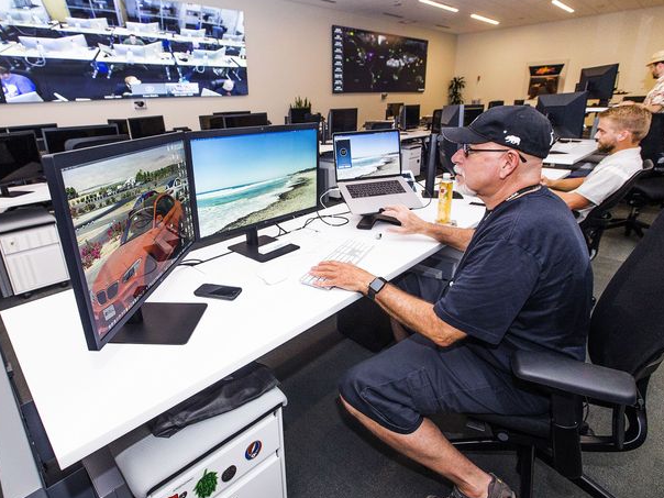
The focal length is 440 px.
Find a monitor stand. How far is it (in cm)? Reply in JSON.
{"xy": [162, 323], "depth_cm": 115.4}
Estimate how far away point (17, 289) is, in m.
2.717
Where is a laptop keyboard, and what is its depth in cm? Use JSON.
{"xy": [375, 189], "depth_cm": 198.2}
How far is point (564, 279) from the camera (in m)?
1.105
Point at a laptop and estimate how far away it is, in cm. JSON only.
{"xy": [371, 170], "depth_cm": 204.4}
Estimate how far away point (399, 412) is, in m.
1.218
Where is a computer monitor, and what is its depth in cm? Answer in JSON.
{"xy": [124, 235], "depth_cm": 97.9}
